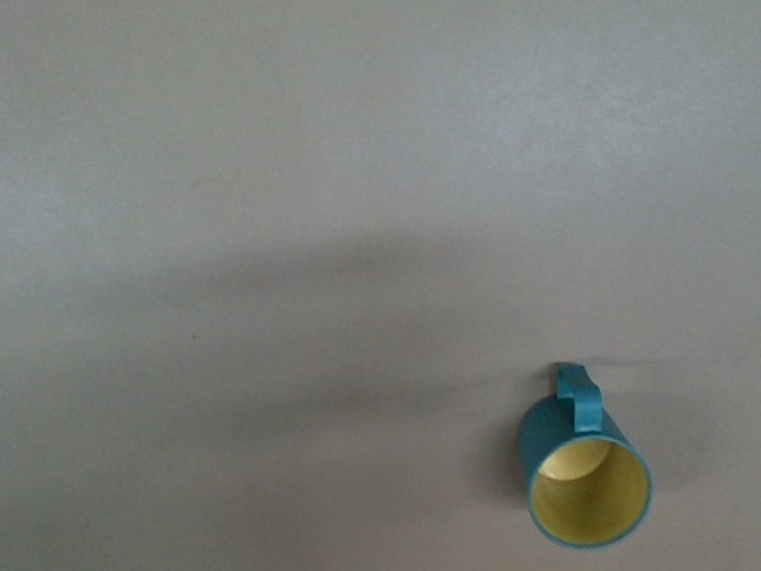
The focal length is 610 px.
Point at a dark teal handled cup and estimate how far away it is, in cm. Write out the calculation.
Position in the image: (586, 475)
Edges: (535, 406), (620, 539)
Apparent span = sqrt((620 - 535)**2 + (539 - 406)**2) = 158 px
Actual span ~ 11.4 cm
Distance = focal length * actual span / apparent span = 610 * 11.4 / 158 = 44.0 cm
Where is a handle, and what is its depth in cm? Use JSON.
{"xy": [577, 387], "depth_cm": 40.5}
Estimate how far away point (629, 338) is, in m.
0.459
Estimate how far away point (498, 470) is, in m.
0.495
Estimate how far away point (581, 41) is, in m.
0.398
